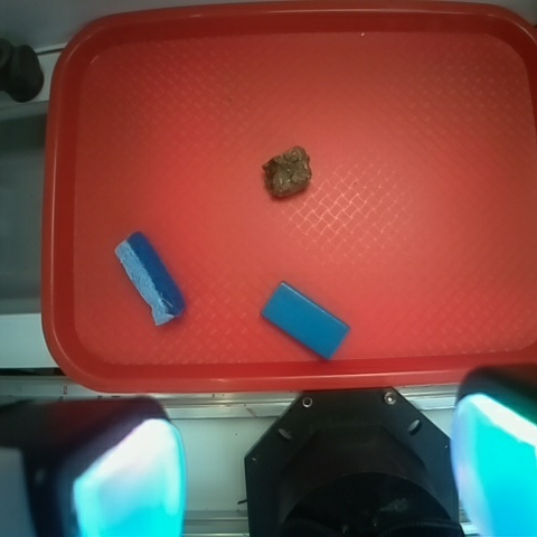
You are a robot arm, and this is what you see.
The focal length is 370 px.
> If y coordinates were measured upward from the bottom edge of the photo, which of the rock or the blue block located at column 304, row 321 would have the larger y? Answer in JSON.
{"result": "the rock"}
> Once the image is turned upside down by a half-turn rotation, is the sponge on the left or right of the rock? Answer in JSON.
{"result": "right"}
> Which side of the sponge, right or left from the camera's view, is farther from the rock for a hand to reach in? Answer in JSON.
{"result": "left"}
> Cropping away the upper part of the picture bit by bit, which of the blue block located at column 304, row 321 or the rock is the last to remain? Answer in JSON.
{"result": "the blue block"}
